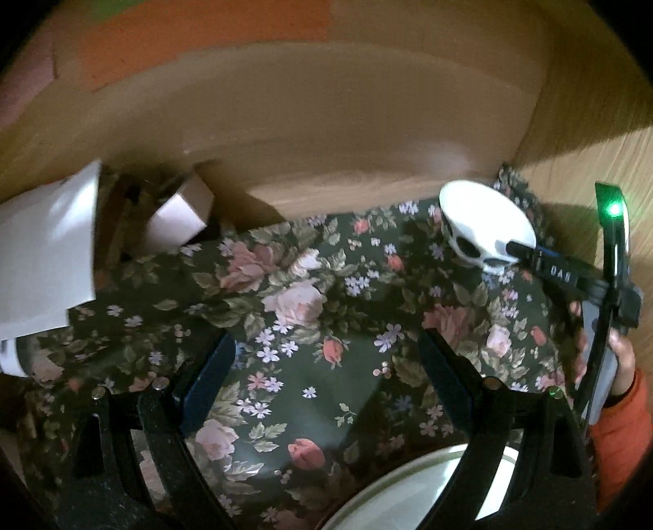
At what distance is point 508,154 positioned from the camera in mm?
286

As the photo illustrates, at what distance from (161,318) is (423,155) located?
12.47 inches

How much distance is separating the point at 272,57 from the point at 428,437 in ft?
1.047

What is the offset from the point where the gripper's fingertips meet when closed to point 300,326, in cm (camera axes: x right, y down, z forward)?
(-2.1, 1.9, 7.5)

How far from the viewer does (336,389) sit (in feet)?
0.575

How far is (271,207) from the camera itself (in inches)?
10.39

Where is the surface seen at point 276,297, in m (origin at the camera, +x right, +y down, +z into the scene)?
(-0.045, 0.032, 0.224)

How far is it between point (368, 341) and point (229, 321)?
0.120 m

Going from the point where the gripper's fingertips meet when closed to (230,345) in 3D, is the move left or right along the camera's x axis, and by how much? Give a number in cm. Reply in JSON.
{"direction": "left", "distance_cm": 4.2}

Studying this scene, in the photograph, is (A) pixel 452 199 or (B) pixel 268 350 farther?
(A) pixel 452 199

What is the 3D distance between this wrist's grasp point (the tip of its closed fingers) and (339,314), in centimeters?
8.7

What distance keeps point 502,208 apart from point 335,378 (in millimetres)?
313

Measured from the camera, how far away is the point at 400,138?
0.238 m

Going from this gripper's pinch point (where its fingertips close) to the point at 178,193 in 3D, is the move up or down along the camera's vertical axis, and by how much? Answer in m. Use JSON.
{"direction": "up", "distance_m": 0.083}

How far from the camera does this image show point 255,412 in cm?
15.9

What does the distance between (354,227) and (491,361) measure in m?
0.214

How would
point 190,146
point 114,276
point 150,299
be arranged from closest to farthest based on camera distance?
1. point 114,276
2. point 150,299
3. point 190,146

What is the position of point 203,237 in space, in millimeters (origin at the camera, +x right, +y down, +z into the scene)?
(-99, -21, 186)

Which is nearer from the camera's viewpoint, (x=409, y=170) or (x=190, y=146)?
(x=190, y=146)

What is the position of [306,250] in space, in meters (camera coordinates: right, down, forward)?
(-0.021, -0.013, 0.263)

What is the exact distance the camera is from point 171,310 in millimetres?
164

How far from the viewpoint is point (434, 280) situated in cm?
24.6

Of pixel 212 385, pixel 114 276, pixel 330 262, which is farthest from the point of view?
pixel 330 262

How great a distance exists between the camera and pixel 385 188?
0.289m

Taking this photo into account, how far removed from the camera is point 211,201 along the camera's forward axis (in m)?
0.208

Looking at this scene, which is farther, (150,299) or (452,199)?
(452,199)

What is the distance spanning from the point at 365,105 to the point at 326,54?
0.210 ft
